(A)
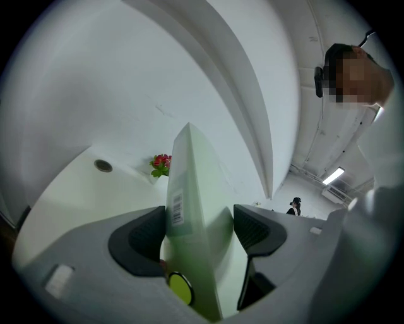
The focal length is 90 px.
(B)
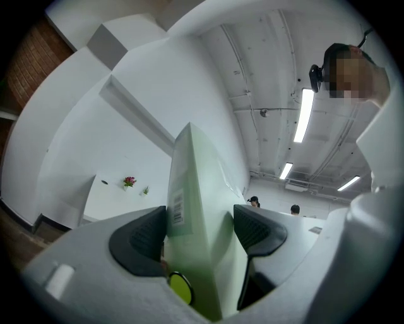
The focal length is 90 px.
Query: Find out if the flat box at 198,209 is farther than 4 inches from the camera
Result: no
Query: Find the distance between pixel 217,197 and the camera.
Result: 4 inches
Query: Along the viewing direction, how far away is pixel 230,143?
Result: 85 inches
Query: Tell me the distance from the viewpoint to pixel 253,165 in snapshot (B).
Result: 150 inches
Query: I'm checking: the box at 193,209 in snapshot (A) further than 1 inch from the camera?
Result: yes
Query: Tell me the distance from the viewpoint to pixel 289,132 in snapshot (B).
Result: 79 inches
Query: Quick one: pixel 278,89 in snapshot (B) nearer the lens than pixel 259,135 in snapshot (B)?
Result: yes
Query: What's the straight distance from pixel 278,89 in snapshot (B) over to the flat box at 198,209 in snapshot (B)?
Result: 97 inches
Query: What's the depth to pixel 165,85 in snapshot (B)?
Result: 32 inches
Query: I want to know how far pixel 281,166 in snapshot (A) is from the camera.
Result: 61 inches
